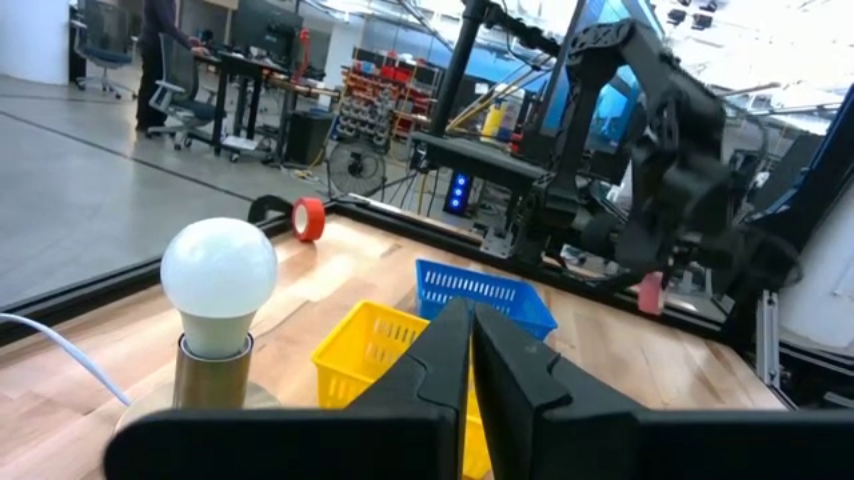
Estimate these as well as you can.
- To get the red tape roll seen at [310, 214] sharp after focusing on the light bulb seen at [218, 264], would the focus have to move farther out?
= yes
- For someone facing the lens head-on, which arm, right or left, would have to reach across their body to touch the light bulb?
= left
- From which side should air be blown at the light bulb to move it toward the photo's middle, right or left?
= left
